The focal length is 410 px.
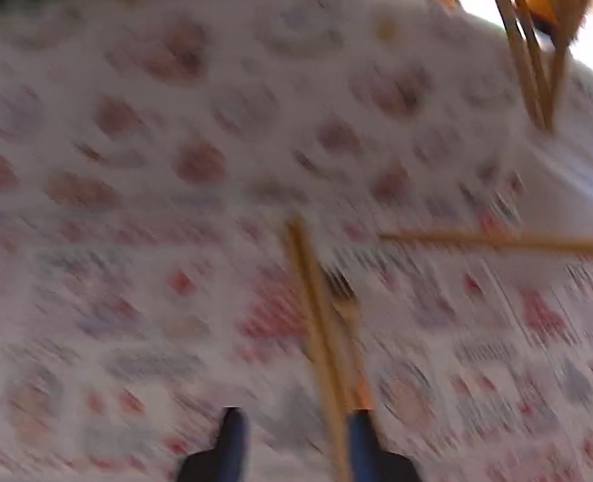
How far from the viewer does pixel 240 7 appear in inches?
6.98

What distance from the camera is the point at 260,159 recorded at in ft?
0.808

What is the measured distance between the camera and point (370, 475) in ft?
0.265

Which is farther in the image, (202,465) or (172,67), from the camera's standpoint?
(172,67)

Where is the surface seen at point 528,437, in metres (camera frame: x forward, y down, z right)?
(0.167, 0.095, 0.120)

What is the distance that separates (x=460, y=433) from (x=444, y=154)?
185 mm

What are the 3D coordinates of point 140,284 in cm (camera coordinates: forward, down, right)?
(20.0, 2.0, -8.1)

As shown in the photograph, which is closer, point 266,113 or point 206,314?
point 206,314

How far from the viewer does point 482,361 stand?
0.652 feet

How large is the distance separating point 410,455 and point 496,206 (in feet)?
0.575

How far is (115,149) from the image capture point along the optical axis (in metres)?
0.216

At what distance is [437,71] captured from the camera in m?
0.221

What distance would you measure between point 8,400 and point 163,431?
7.7 centimetres

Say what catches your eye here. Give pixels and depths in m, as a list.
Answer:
- cup [575,190]: 0.191 m
- fork [342,297]: 0.214 m

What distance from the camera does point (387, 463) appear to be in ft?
0.277

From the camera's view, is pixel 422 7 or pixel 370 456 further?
pixel 422 7

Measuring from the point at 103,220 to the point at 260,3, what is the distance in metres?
0.152

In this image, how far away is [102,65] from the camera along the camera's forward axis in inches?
7.03
